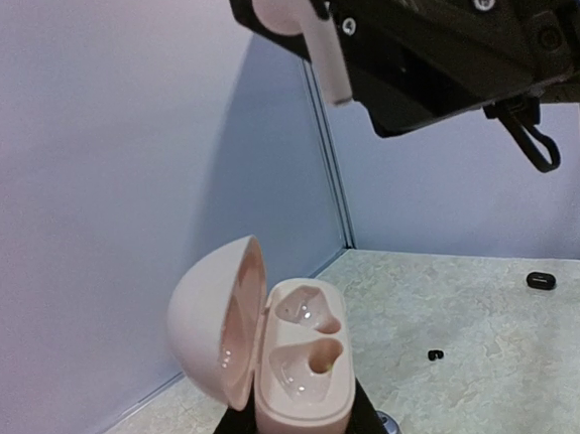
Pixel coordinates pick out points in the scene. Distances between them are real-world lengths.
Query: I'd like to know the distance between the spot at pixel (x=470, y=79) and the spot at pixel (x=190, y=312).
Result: About 9.0 cm.
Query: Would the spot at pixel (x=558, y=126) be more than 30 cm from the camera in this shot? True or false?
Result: True.
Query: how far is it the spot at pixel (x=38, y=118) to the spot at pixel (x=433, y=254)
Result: About 94.7 cm.
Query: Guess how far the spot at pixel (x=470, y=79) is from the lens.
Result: About 7.8 cm.
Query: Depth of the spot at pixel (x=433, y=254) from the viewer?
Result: About 86.3 cm.
